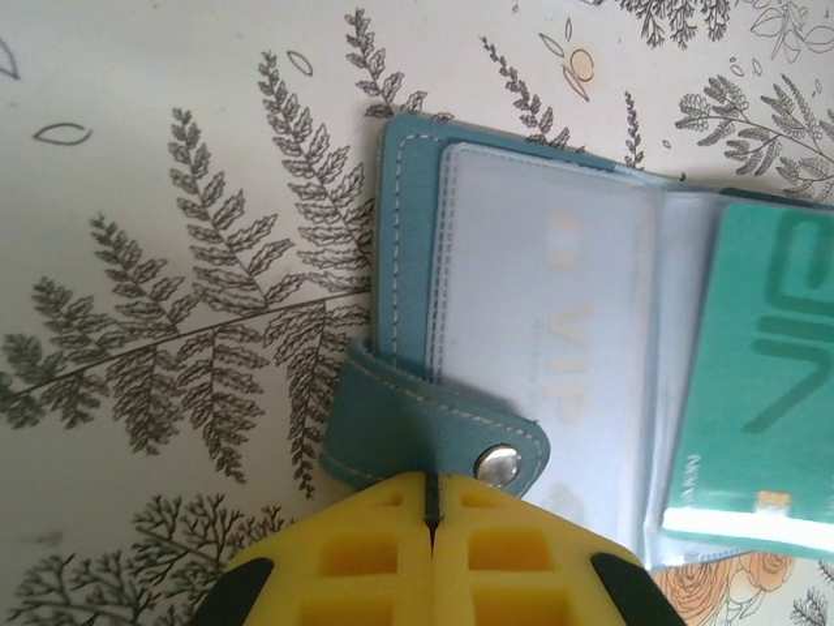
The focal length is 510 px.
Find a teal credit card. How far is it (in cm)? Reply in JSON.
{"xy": [751, 483], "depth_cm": 12.9}
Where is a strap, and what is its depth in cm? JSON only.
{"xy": [395, 423], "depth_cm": 8.9}
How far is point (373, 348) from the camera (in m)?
0.09
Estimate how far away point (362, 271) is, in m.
0.10
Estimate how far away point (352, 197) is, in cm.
9.4
